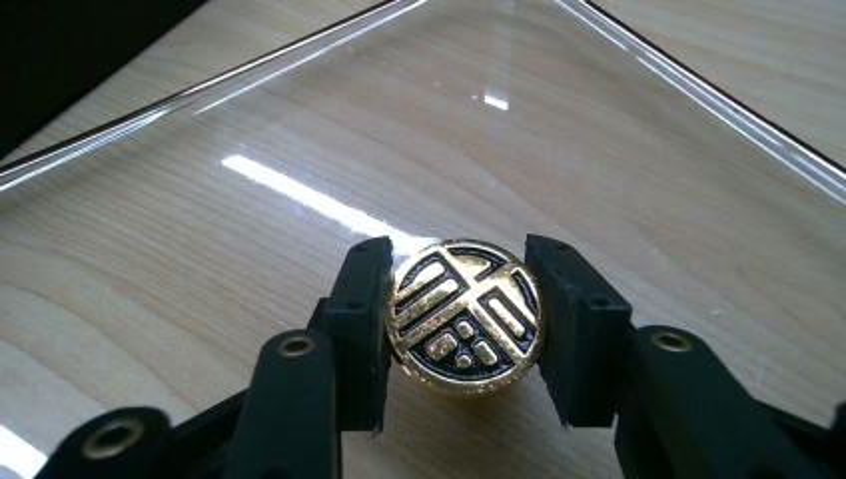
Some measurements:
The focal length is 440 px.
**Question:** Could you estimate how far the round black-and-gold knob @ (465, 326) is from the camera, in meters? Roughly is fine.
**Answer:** 0.07 m.

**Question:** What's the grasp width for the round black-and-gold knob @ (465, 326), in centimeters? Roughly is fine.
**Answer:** Close to 3 cm.

